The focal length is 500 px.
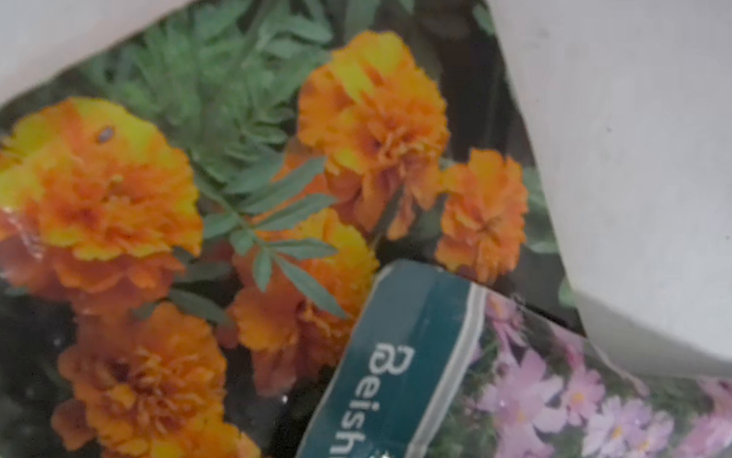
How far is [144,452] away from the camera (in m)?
0.086

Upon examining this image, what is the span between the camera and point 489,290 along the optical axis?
0.355 feet

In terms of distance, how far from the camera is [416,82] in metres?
0.095

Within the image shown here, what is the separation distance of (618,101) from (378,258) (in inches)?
2.74

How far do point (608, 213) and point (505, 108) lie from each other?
43 mm

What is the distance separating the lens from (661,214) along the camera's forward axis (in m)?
0.137

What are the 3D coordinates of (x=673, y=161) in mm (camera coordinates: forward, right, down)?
(134, 76, -16)

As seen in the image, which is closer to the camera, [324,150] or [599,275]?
[324,150]

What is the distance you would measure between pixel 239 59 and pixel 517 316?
0.075 m

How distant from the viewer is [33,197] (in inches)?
2.84

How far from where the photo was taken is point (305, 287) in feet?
0.305

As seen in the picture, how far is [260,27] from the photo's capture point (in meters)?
0.083

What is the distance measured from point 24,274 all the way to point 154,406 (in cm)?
3.0

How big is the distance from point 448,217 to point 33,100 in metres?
0.077

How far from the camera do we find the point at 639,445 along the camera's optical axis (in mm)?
137

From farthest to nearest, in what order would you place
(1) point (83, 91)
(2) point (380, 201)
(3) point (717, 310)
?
(3) point (717, 310) → (2) point (380, 201) → (1) point (83, 91)

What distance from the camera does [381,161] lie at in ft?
0.310

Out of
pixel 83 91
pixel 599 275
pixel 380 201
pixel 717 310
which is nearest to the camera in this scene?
pixel 83 91

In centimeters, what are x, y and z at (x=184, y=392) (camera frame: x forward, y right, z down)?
(8.7, -3.2, 2.7)

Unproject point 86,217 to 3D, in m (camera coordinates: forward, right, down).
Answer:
(0.075, -0.045, -0.002)

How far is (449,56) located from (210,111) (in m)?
0.047

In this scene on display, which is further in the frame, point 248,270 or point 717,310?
point 717,310

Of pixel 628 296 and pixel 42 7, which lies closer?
pixel 42 7
